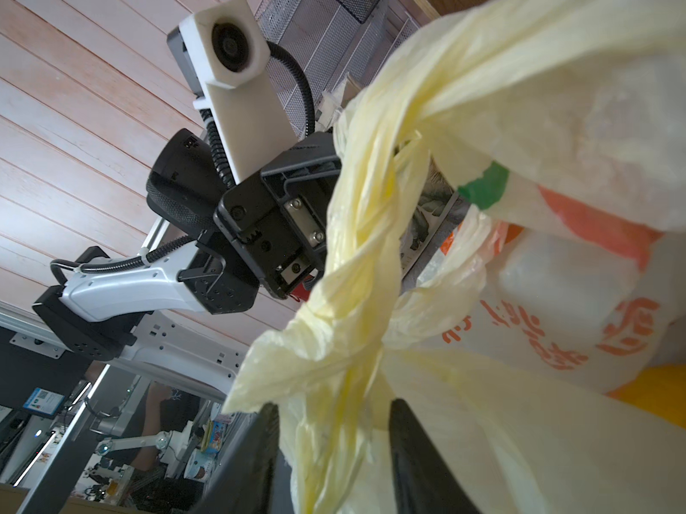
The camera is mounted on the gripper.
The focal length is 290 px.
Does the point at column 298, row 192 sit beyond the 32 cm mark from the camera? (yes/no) No.
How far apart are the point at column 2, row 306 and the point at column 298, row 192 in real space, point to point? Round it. 92 cm.
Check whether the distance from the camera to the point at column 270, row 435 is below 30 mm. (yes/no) No.
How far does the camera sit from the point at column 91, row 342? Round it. 35 cm.
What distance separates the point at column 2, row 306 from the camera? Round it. 64 cm.
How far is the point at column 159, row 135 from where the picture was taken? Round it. 65 cm.
